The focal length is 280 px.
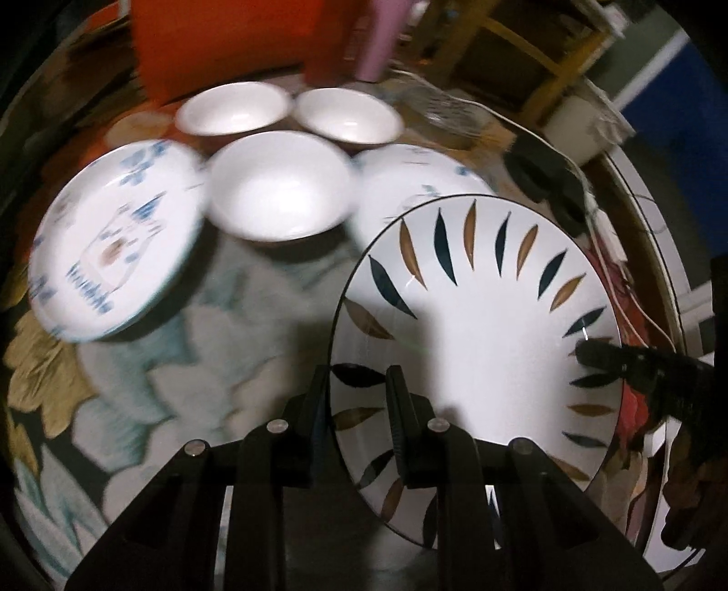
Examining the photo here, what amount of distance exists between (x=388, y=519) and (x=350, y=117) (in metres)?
0.348

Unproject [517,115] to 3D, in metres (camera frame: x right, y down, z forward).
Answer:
(0.378, -0.458, 0.494)

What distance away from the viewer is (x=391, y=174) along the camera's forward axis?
0.858 ft

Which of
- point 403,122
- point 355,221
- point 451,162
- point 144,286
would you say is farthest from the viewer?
point 403,122

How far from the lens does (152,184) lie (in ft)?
0.603

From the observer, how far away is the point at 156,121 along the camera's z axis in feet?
0.708

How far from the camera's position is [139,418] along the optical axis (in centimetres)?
13.7

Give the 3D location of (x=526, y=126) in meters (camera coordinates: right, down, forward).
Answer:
(0.398, -0.431, 0.497)

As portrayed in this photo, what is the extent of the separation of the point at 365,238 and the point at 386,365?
4.99 inches

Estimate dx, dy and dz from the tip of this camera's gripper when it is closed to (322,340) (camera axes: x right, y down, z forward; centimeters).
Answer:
(-2.9, -0.8, 7.0)

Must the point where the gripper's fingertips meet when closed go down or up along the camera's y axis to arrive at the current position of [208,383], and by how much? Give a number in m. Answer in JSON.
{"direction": "down", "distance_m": 0.020}

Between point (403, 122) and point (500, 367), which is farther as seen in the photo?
point (403, 122)

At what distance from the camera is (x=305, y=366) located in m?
0.190

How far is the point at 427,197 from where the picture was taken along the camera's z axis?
0.905ft

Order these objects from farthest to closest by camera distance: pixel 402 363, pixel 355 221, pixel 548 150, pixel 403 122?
pixel 548 150 > pixel 403 122 > pixel 355 221 > pixel 402 363

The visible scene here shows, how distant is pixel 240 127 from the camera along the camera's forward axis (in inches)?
9.03

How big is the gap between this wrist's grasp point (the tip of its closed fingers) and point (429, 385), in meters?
0.037

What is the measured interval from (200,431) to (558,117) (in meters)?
0.950

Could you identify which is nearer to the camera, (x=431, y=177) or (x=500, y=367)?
(x=500, y=367)

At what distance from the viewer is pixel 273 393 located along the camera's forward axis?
17.6 cm

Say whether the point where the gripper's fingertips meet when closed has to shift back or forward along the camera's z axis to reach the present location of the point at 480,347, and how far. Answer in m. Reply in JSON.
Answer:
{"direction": "forward", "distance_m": 0.024}

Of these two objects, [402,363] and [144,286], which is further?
[144,286]

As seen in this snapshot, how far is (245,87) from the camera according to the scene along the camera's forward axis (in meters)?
0.214

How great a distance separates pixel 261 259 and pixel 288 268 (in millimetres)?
23

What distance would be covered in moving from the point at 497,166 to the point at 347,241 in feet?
1.037

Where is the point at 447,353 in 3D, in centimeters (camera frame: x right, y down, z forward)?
(4.7, 2.8, 14.9)

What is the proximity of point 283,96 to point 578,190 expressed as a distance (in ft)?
1.697
